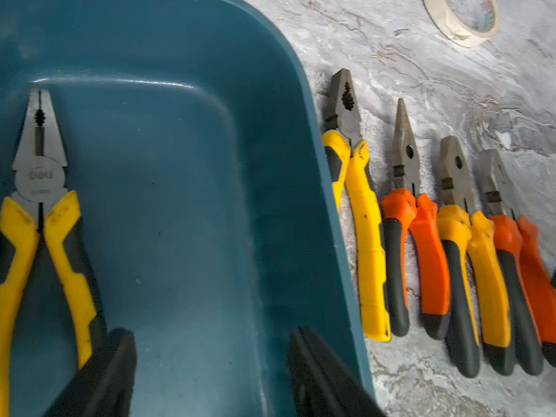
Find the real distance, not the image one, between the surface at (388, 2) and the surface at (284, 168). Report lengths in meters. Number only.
0.249
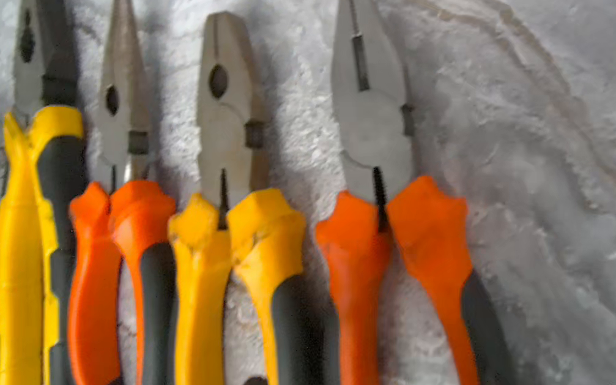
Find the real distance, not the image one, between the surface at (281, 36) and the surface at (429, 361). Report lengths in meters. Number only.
0.114
